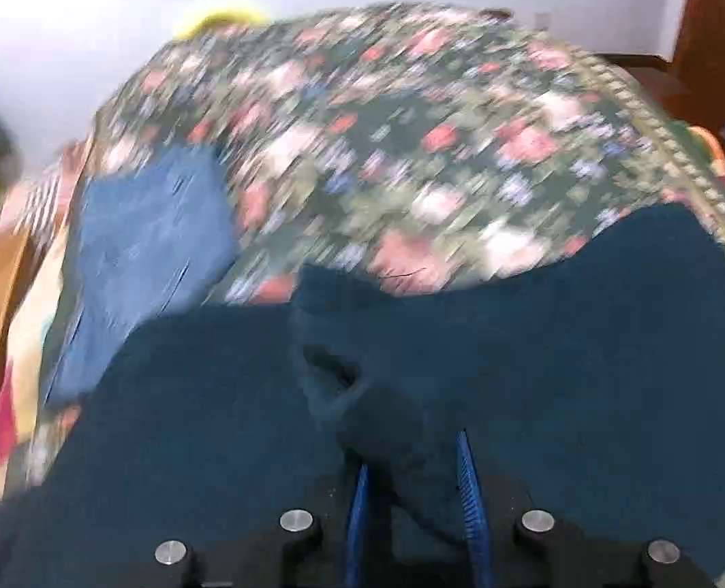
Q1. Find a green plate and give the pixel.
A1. I don't see a green plate.

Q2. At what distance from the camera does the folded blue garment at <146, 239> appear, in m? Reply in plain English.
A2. Roughly 0.406 m.

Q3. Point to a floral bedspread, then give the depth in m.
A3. <398, 123>, 0.351 m

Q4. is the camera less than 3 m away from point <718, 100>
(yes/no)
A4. Yes.

